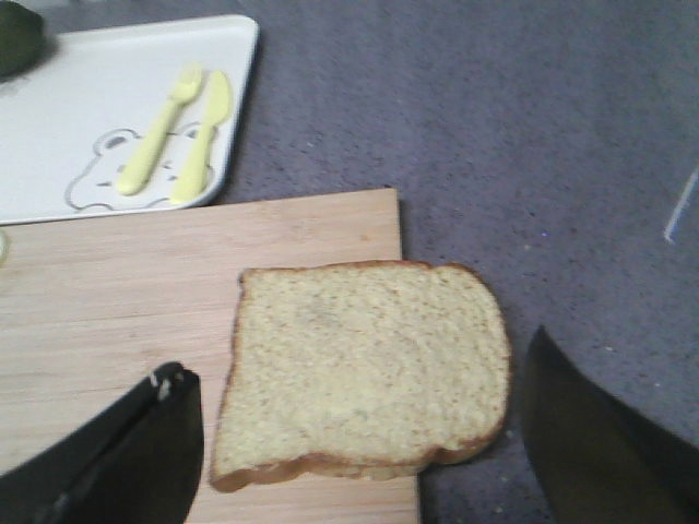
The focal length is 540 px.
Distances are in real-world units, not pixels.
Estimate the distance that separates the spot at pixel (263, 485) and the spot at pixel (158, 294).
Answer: Roughly 13.5 cm.
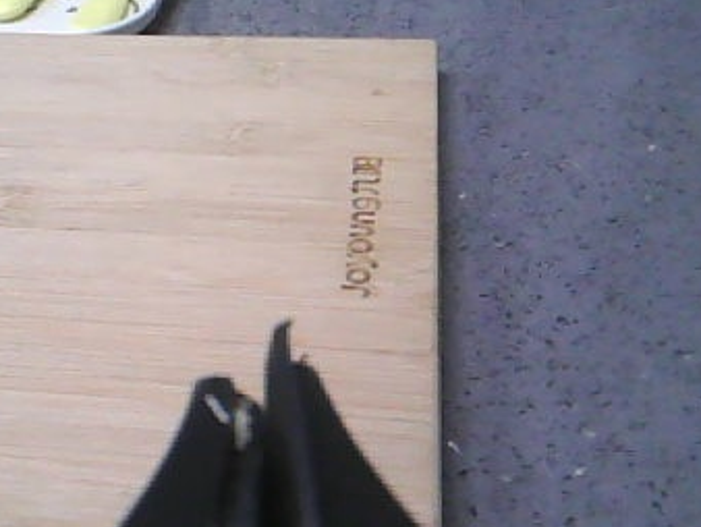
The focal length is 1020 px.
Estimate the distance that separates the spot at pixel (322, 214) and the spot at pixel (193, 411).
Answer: Roughly 23.2 cm.
